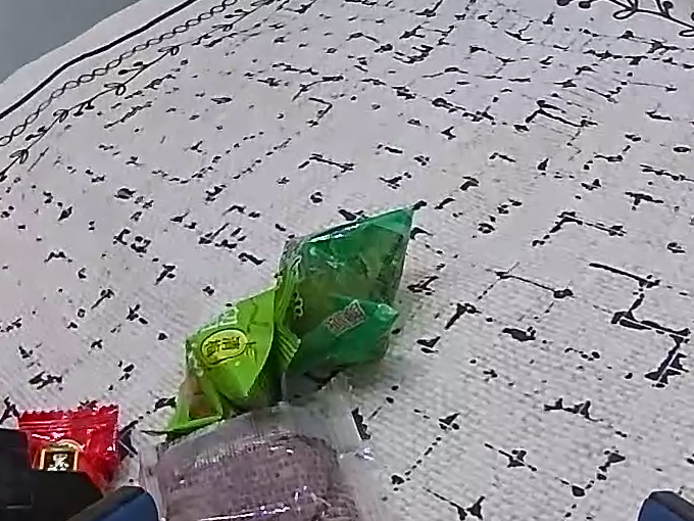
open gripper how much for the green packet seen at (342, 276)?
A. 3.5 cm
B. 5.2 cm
A.
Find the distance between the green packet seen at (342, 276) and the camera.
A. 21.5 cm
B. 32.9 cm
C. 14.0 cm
A.
